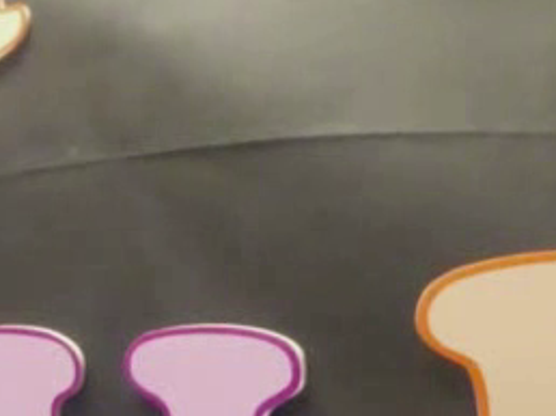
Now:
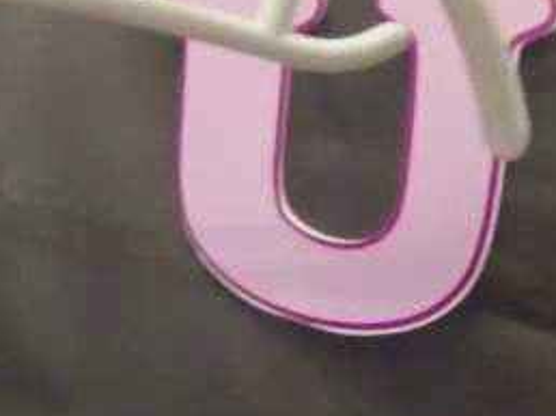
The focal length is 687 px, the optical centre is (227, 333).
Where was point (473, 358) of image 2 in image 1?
out of view
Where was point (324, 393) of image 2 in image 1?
out of view
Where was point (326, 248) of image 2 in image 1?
out of view
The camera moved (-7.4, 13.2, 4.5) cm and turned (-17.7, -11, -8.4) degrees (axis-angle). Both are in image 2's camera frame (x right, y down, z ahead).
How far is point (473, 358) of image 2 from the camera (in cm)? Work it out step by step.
Same point in image 1: out of view, so can't triangulate
Estimated depth ≈ 43.1 cm
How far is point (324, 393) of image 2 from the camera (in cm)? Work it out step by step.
Same point in image 1: out of view, so can't triangulate
Estimated depth ≈ 49.3 cm
